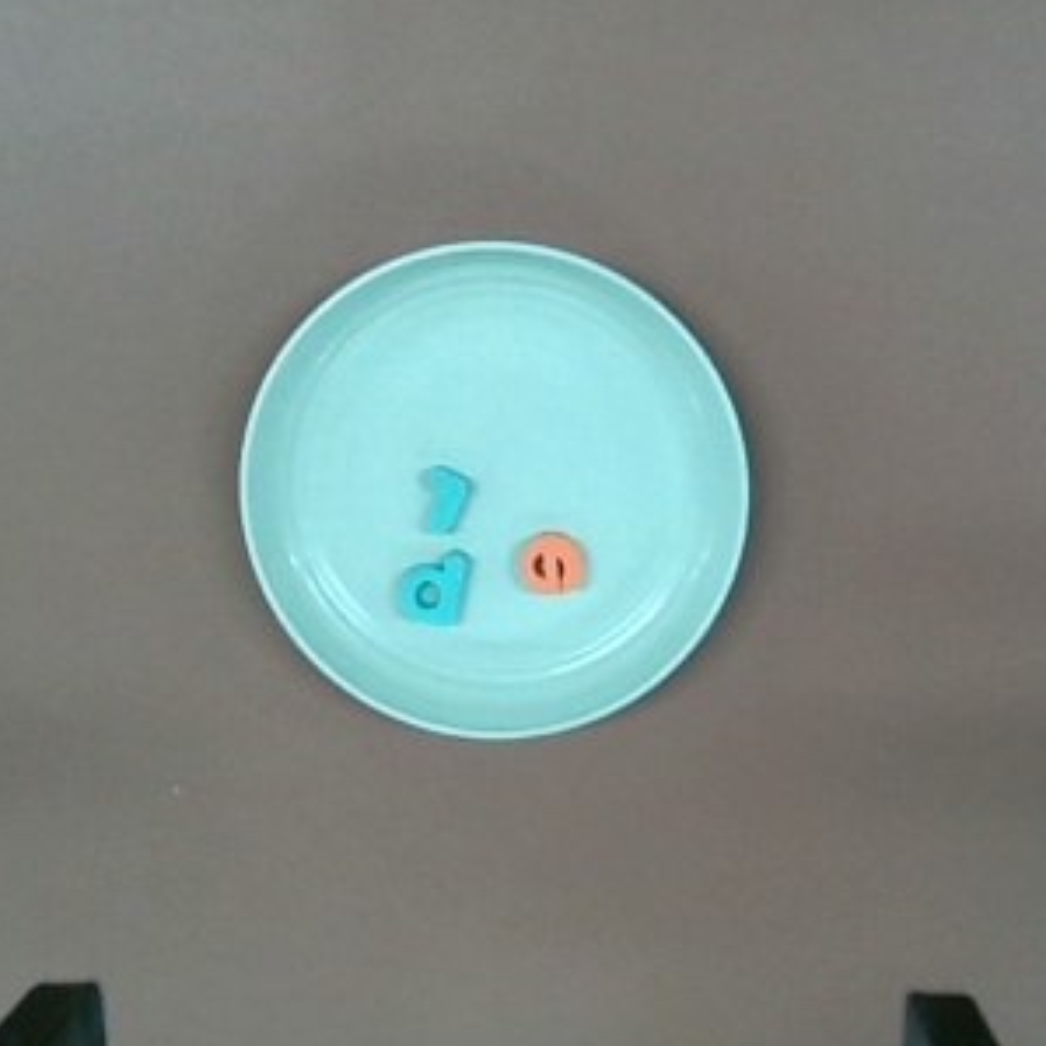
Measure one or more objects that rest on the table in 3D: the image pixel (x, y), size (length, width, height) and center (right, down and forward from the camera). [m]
1. light turquoise plate: [491, 488]; [0.195, 0.193, 0.019]; [-0.011, -0.011, 0.546] m

